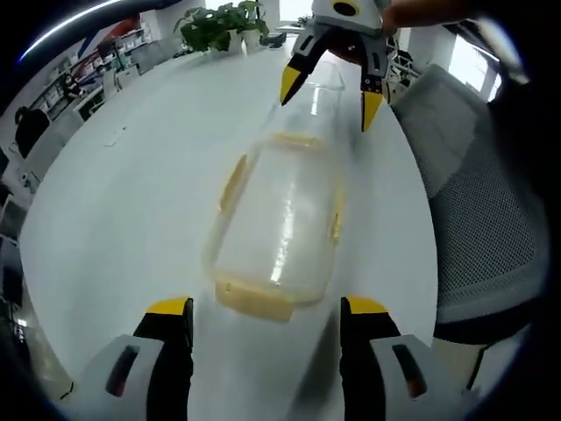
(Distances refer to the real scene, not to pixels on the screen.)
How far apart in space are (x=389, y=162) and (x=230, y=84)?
1.230ft

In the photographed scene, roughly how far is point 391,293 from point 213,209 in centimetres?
19.4

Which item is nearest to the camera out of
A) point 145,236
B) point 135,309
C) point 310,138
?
point 135,309

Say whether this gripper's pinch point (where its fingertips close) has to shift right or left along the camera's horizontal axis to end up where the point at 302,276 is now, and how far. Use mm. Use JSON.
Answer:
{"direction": "right", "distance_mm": 26}

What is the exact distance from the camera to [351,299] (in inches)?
3.96

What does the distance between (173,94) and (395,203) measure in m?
0.535

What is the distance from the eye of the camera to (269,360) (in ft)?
0.374

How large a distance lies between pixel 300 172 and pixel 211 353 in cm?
20.2

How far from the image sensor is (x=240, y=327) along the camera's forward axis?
129 millimetres

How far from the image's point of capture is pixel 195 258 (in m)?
0.158

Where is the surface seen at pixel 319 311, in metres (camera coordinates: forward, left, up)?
(0.134, -0.036, -0.081)

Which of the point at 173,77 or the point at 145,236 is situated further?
the point at 173,77

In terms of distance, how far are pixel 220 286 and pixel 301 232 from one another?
8.7cm

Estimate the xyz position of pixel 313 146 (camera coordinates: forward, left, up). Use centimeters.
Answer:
(22.8, -4.9, 8.6)

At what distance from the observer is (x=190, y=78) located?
0.418m

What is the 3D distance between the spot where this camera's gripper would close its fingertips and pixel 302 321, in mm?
45

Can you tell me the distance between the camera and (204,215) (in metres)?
0.180

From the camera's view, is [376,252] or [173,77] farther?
[173,77]

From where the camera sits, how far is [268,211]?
181 mm

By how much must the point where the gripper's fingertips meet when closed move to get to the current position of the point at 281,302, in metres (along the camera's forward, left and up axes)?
(0.015, -0.008, -0.022)

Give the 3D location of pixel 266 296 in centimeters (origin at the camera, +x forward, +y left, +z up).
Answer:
(14.2, 0.7, -6.8)

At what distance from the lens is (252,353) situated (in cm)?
11.7

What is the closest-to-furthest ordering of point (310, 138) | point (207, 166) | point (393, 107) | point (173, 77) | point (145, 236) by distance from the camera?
point (145, 236)
point (207, 166)
point (310, 138)
point (393, 107)
point (173, 77)

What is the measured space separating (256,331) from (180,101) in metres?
0.449

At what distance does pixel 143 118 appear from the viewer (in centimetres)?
30.8

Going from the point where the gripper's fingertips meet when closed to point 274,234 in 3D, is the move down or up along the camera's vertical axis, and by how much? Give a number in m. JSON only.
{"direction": "up", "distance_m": 0.030}

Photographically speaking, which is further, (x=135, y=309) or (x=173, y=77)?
(x=173, y=77)
